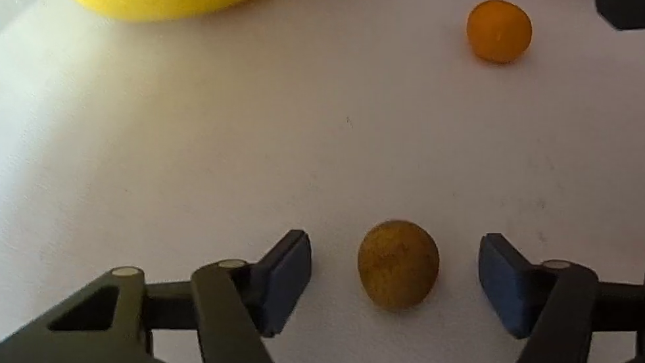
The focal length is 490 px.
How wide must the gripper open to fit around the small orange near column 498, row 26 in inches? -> 1.4 inches
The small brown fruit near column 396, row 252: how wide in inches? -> 1.0 inches
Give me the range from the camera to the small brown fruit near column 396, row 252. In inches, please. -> 5.8 inches
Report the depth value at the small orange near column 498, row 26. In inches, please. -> 9.5 inches
